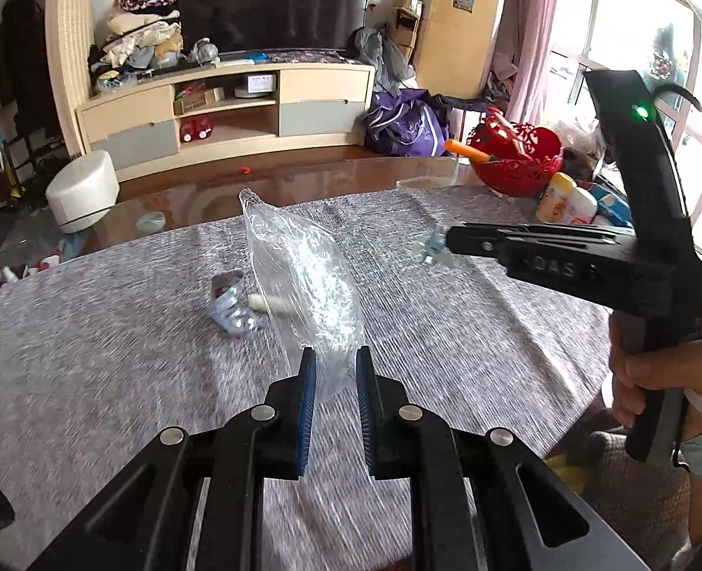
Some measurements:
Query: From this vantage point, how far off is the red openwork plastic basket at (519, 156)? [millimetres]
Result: 445 millimetres
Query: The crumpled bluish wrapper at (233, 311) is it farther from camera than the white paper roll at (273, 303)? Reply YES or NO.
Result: YES
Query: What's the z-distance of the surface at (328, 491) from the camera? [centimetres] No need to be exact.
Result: 17 centimetres
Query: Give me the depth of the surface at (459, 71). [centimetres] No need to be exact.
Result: 139 centimetres
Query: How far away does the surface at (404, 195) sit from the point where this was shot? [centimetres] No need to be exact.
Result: 44 centimetres
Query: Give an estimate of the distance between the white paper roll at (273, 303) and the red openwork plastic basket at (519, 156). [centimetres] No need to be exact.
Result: 51 centimetres
